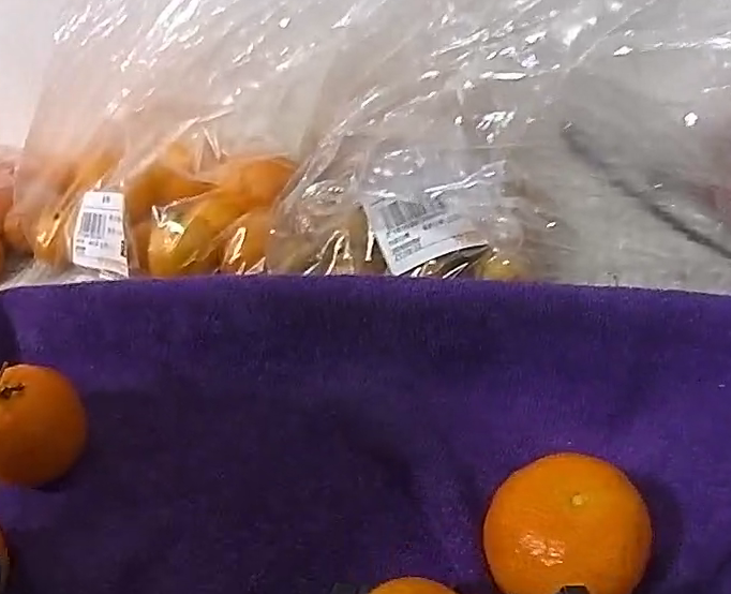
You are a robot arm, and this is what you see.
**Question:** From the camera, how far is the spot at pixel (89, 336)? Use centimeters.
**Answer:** The spot at pixel (89, 336) sits about 24.2 cm away.

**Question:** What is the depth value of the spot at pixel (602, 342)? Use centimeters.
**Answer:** It's 18.5 cm away.

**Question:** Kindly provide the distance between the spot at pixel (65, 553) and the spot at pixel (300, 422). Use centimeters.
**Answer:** approx 8.9 cm

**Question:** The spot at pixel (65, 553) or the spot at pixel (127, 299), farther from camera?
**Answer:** Looks like the spot at pixel (127, 299).

